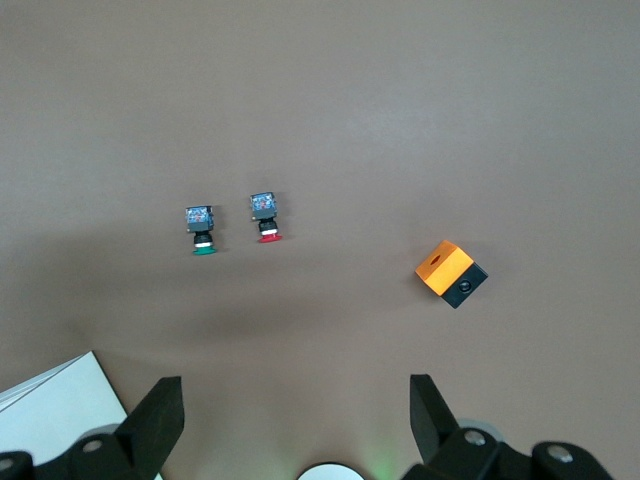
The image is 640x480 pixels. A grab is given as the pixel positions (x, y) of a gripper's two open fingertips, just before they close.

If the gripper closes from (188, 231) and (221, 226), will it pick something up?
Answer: Yes

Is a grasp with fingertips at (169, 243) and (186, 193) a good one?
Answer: No

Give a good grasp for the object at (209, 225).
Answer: [[204, 202], [205, 255]]

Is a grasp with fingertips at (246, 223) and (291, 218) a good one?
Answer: Yes

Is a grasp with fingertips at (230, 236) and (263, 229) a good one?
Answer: No

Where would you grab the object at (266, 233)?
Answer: [[251, 219], [284, 215]]

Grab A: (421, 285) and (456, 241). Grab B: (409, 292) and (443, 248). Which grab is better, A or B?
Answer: A

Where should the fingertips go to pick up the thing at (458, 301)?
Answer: [[432, 293], [466, 250]]

